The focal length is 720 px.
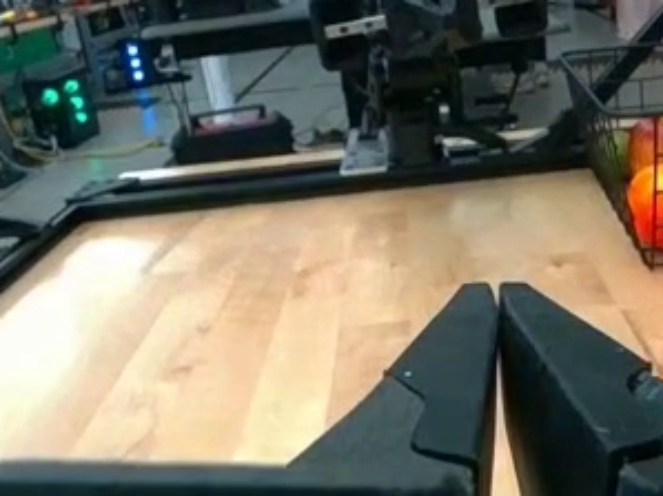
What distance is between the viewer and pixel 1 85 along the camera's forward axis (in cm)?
489.0

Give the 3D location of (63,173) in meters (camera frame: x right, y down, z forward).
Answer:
(-1.594, -0.457, 4.566)

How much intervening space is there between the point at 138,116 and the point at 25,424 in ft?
17.56

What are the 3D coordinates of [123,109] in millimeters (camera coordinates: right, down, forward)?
(-1599, -1089, 5810)

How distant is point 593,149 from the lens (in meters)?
0.69

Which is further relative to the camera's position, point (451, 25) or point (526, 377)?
point (451, 25)

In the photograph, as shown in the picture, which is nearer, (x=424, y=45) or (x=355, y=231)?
(x=424, y=45)

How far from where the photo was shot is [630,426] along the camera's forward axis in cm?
6.2

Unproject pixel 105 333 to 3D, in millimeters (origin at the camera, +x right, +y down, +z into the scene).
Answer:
(-162, 61, 558)

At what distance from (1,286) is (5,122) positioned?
15.006 feet

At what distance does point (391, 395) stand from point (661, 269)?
48.8 cm

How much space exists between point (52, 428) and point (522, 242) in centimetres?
36.0

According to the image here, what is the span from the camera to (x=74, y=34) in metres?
5.48

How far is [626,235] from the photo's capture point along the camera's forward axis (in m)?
0.56

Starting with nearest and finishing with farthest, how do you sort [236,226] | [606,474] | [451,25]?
[606,474] → [451,25] → [236,226]

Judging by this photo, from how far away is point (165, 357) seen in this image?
50.7cm

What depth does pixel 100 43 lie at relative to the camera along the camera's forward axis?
5343 mm

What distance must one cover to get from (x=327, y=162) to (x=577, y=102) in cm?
28.8

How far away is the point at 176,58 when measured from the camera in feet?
4.67

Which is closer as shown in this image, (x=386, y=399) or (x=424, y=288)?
(x=386, y=399)

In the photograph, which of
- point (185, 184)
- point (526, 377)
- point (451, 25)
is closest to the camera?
point (526, 377)

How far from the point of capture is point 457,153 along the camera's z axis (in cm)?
77.5

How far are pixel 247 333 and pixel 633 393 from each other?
462 mm
